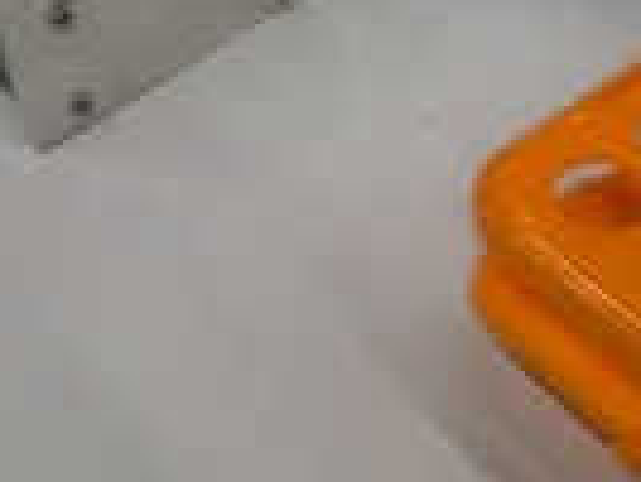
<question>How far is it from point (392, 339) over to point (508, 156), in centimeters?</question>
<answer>5.3 cm.</answer>
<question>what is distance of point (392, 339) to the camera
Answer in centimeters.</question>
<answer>25.1 cm.</answer>
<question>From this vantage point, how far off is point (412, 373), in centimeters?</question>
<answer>24.6 cm.</answer>
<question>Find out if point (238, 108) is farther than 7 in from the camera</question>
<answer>Yep.</answer>
